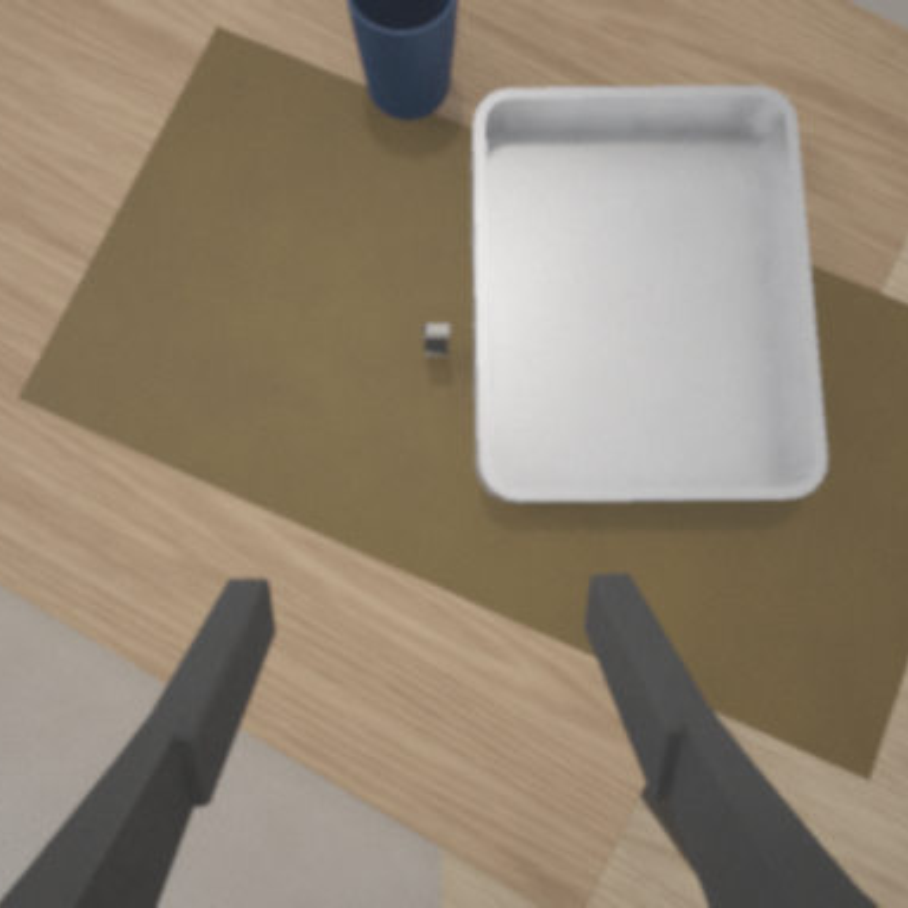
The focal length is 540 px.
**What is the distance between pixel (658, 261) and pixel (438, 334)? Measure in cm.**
18.5 centimeters

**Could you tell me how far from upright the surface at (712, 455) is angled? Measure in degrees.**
90°

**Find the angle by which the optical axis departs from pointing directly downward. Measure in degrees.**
7°

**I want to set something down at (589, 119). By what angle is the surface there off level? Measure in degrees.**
88°

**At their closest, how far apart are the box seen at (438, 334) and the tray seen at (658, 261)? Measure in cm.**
2.0 centimeters

